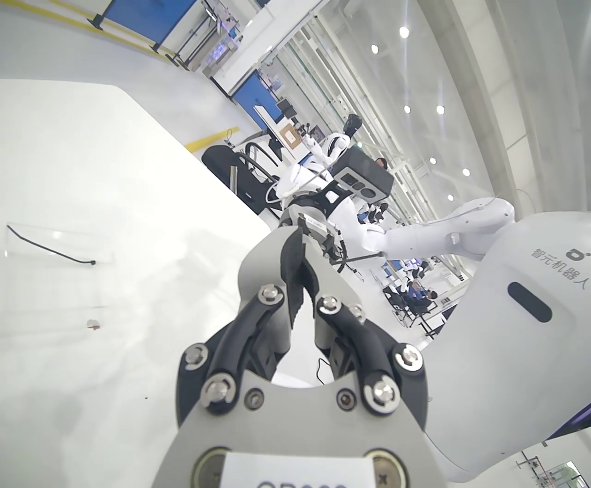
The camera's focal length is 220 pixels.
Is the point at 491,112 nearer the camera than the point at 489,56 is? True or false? False
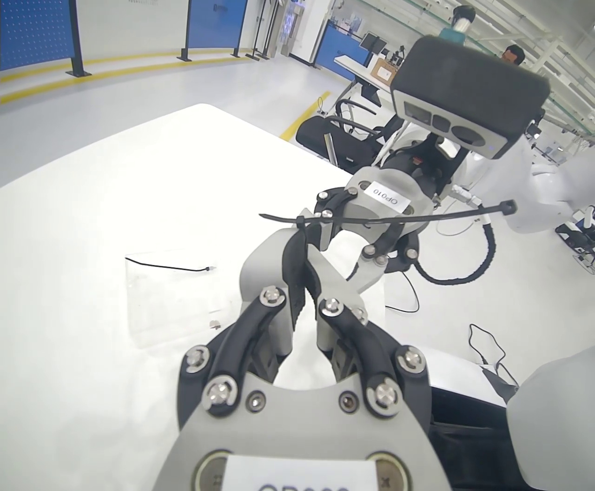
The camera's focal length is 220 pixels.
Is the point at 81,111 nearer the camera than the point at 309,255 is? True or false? False
